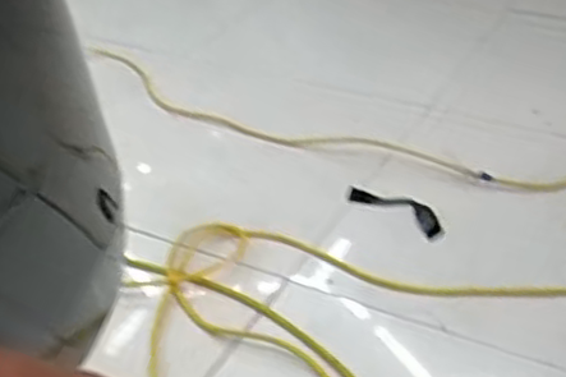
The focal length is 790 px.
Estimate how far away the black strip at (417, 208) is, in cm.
128.3
